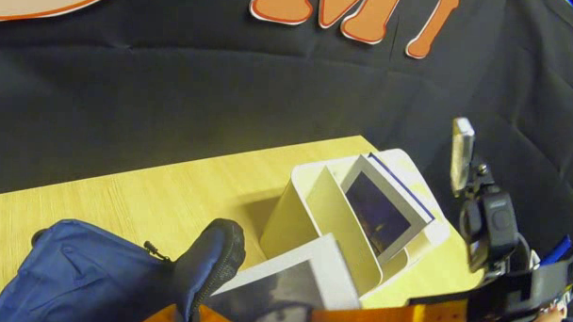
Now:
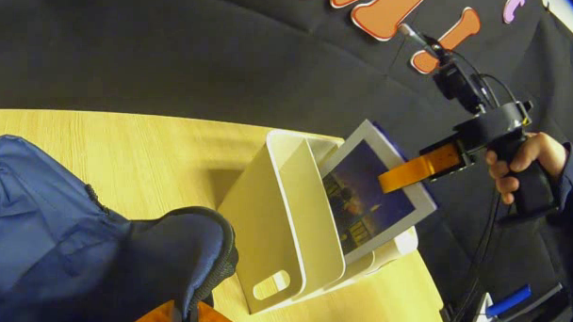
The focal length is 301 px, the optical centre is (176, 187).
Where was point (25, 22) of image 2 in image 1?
[42, 106]
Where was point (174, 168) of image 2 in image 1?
[213, 210]
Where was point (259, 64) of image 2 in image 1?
[267, 96]
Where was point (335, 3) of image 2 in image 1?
[323, 23]
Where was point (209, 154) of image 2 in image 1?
[242, 190]
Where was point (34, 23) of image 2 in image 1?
[51, 106]
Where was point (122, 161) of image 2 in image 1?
[166, 212]
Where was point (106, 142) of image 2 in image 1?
[146, 197]
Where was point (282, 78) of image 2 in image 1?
[291, 102]
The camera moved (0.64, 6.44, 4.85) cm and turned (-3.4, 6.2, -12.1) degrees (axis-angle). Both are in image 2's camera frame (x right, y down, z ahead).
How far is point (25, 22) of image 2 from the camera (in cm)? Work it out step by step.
Match in image 1: (42, 106)
Lens distortion: too large to triangulate
Depth by eye ≈ 34.1 cm
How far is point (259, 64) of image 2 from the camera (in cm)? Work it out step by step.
Match in image 1: (267, 96)
Lens distortion: too large to triangulate
Depth by eye ≈ 52.1 cm
